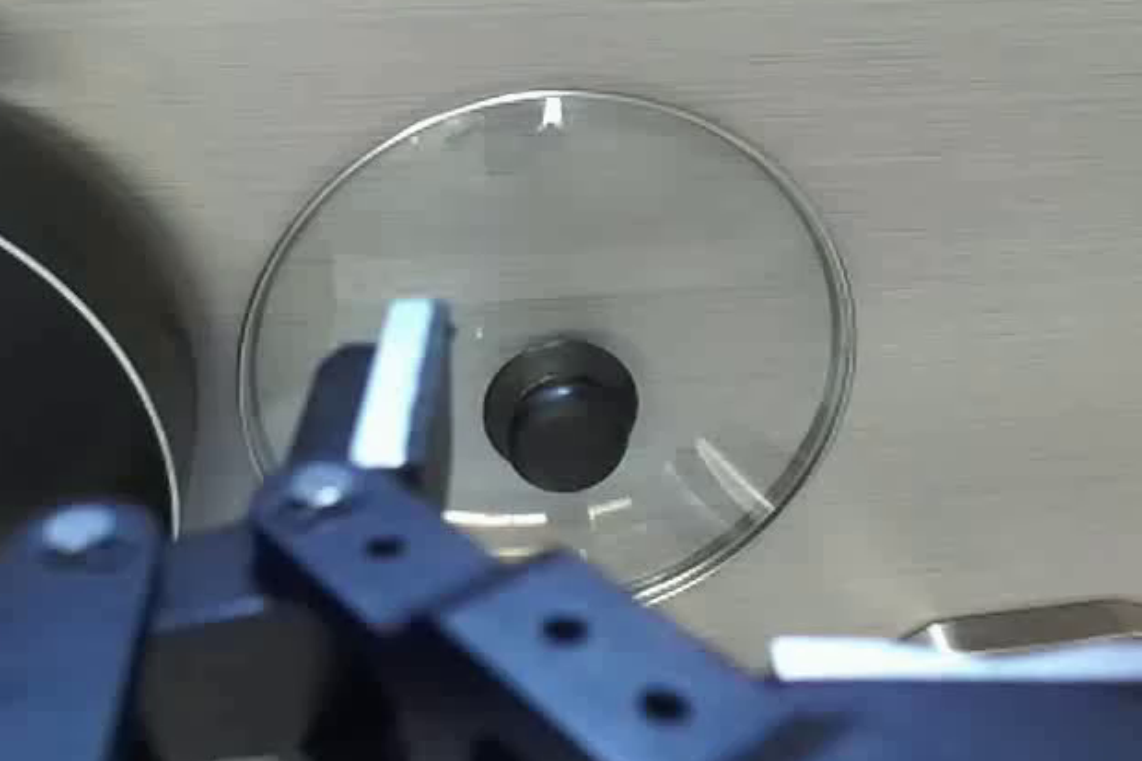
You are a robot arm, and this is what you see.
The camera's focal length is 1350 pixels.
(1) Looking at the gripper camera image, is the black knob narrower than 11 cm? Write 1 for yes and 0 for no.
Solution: 1
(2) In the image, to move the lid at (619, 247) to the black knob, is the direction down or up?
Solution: down
